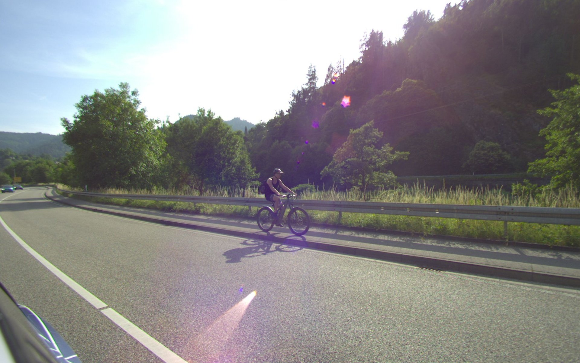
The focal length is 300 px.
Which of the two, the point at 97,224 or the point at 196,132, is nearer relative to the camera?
the point at 97,224

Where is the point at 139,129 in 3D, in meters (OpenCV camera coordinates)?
(-15.17, -5.08, 31.25)

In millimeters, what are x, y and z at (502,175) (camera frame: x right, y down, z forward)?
(43680, -886, 60707)

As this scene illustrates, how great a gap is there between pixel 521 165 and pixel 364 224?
76.3 m

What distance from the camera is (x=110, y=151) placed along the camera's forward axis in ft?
94.7

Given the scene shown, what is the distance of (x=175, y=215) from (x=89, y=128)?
66.0ft

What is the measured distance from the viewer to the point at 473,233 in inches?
259

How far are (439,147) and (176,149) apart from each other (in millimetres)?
66142

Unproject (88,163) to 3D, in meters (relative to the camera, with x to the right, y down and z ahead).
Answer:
(-19.24, -1.58, 29.37)

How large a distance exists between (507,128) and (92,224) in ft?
280

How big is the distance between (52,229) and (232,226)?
22.3 ft

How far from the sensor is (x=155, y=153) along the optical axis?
34603 millimetres

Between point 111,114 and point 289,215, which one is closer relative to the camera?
point 289,215

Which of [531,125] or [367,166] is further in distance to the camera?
[531,125]

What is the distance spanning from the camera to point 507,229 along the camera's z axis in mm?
6340

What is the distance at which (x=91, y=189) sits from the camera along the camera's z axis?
3077 centimetres

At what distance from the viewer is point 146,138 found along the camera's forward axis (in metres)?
31.2

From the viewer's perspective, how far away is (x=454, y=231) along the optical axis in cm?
690

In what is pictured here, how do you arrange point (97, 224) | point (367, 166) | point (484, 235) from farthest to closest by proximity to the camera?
point (367, 166)
point (97, 224)
point (484, 235)

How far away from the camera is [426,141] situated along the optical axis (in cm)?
7996

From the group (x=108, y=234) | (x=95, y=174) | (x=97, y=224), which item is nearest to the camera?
(x=108, y=234)

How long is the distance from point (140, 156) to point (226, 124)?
15.3 meters

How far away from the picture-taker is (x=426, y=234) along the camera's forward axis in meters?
7.06
